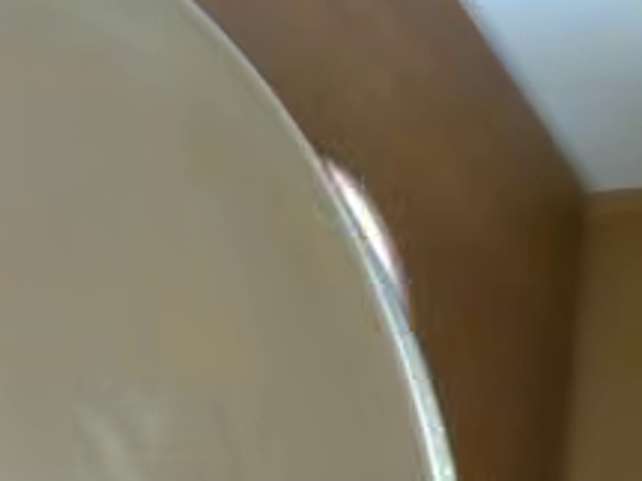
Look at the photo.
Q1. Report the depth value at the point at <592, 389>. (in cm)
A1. ~80 centimeters

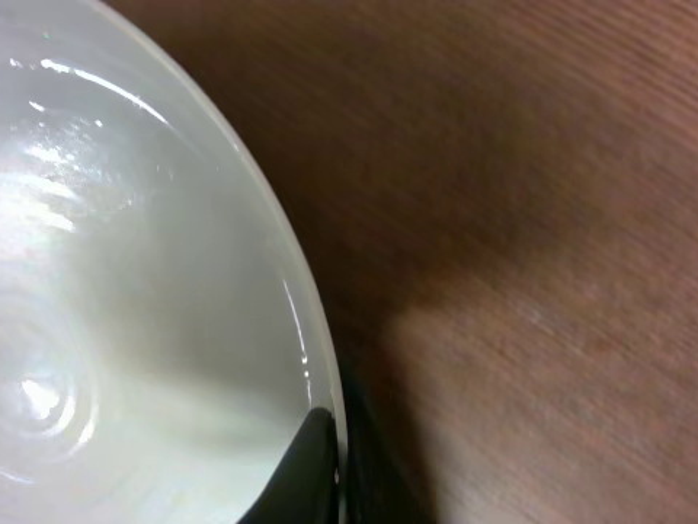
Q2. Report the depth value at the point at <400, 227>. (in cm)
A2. ~12 centimeters

